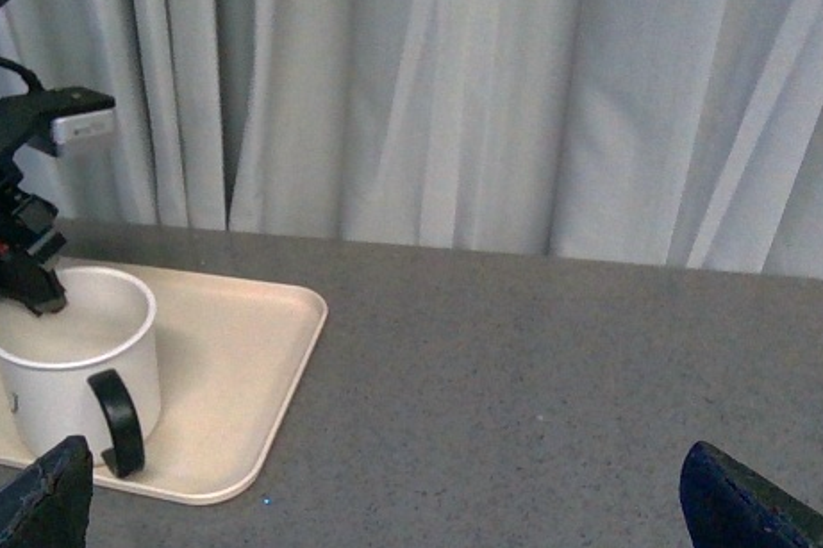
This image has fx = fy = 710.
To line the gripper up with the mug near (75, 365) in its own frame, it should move 14.3 cm left and 14.7 cm down.
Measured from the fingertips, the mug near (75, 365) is 31.0 cm away.
